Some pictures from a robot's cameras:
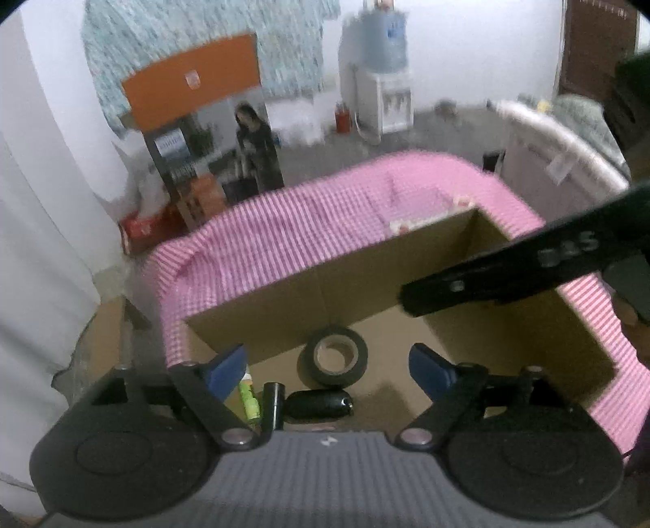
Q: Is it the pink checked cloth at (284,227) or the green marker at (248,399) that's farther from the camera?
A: the pink checked cloth
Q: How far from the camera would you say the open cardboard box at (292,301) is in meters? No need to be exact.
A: around 0.28 metres
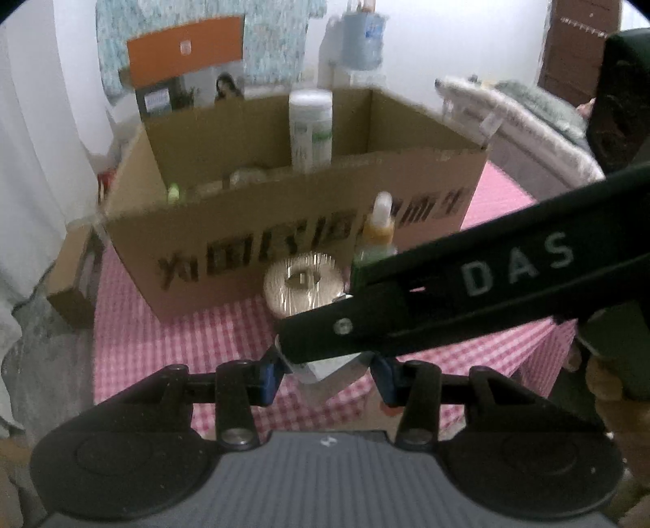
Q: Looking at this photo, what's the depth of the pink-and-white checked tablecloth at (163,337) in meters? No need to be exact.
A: around 0.23 metres
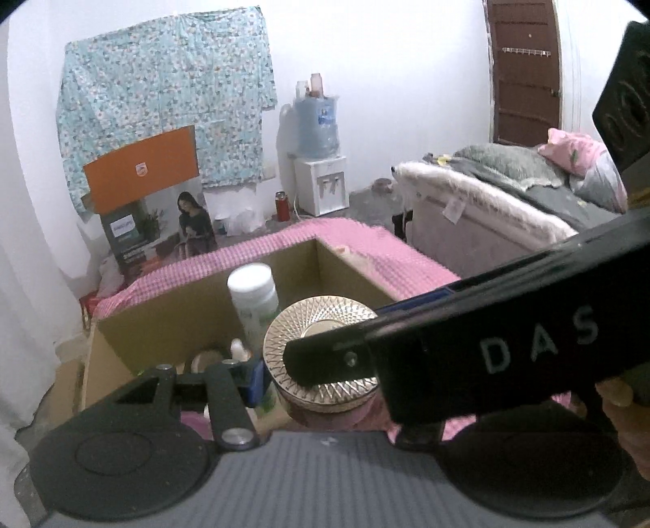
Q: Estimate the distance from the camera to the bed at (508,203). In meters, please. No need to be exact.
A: around 0.59 metres
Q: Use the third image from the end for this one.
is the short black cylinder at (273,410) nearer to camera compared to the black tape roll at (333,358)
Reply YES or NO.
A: YES
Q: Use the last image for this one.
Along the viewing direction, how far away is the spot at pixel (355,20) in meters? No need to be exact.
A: around 1.58 metres
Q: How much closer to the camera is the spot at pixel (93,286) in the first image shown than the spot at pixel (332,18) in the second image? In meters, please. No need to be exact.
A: 0.33 metres
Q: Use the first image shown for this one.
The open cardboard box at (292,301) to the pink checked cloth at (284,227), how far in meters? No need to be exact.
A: around 0.20 metres
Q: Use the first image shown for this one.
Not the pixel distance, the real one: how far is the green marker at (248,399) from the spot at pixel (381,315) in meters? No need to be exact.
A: around 0.18 metres
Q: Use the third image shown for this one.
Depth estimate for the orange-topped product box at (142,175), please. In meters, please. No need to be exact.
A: around 0.96 metres
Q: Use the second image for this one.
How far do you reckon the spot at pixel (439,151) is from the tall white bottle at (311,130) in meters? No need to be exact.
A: around 0.15 metres
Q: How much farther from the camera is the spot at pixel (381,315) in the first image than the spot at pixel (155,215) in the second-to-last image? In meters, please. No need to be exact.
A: 0.19 metres
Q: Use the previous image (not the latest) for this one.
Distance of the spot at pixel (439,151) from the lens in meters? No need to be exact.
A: around 0.30 metres
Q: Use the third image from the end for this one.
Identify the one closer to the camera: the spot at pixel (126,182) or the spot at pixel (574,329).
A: the spot at pixel (574,329)
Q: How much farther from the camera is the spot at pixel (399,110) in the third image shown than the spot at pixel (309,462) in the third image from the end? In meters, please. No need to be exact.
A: 2.00 metres
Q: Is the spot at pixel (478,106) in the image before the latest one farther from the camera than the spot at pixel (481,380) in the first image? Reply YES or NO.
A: YES
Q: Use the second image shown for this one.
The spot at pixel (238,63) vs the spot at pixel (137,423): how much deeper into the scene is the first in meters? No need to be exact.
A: around 0.91 metres
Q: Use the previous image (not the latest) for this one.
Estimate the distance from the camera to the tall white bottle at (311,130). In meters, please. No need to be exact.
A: around 0.34 metres
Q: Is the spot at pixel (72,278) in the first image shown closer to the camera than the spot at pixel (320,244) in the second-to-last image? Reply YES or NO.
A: NO
